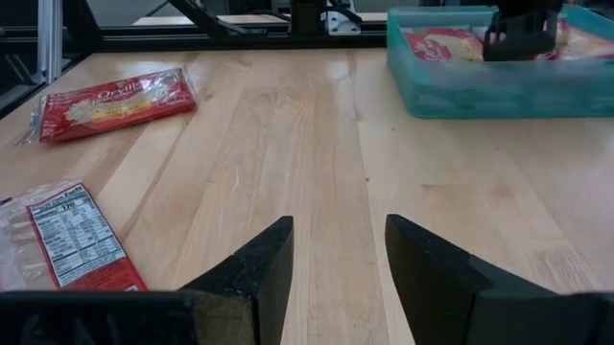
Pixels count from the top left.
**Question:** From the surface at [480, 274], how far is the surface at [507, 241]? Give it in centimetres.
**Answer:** about 19.4cm

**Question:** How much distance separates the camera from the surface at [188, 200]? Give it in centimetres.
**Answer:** about 25.9cm

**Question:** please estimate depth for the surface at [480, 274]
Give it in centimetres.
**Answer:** about 6.4cm

